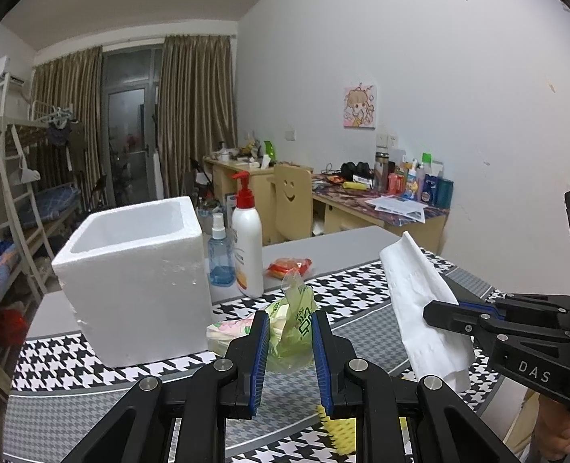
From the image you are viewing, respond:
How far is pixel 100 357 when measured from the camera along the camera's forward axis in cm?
21.5

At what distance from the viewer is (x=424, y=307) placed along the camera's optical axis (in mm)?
149

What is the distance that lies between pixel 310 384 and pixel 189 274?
18.1cm

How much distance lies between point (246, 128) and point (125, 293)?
342.8cm

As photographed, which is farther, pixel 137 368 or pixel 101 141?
pixel 101 141

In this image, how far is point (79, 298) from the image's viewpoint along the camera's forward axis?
186 millimetres

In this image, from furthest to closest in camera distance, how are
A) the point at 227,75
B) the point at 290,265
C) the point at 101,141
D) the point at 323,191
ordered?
the point at 227,75, the point at 101,141, the point at 323,191, the point at 290,265

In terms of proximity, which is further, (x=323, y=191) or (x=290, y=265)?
(x=323, y=191)

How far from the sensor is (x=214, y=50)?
9.769 ft

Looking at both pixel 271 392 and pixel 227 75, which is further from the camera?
pixel 227 75

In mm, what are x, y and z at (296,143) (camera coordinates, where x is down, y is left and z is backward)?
(-838, -109, -2244)

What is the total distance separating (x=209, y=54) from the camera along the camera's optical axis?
2977 mm

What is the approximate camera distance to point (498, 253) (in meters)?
0.85

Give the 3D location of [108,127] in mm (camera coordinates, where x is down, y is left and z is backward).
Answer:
(-1617, 2598, -2757)

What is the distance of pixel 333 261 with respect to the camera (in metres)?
0.52

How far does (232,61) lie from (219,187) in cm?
226.8

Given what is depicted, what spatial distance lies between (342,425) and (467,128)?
1302 mm

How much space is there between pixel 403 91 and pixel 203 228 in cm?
222.4

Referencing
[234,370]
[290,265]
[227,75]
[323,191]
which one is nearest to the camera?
[234,370]

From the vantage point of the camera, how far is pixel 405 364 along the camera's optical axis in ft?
0.85

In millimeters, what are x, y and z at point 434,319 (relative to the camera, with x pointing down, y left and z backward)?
(59, -104, -142)

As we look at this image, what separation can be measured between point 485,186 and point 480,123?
31.1cm

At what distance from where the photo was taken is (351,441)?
0.15 m
